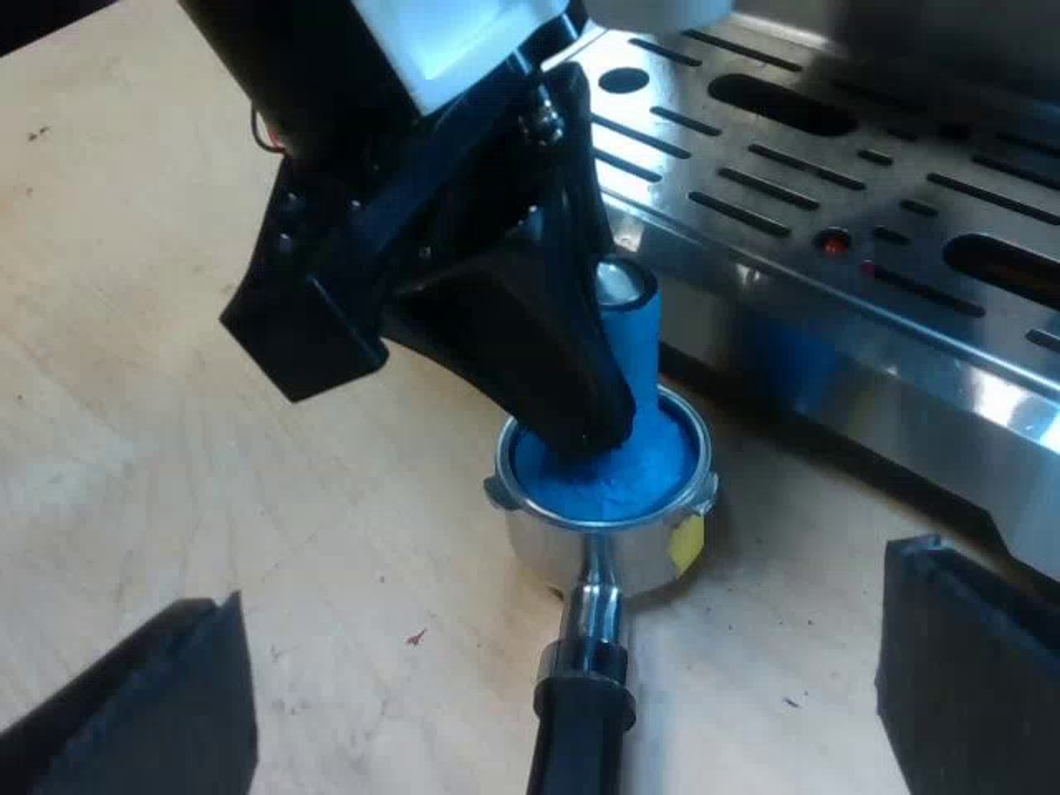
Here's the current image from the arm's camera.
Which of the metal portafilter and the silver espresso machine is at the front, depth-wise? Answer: The metal portafilter.
